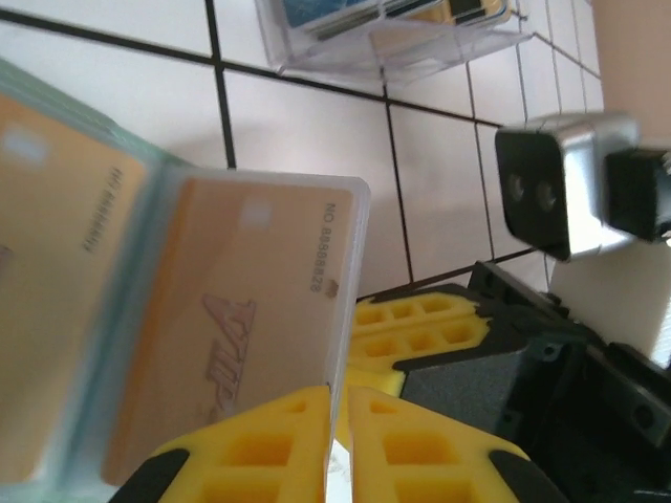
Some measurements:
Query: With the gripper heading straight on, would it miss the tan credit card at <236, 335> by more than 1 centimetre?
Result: yes
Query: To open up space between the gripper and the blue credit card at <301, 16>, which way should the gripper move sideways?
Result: right
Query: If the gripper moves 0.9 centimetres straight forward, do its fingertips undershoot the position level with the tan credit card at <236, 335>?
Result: yes
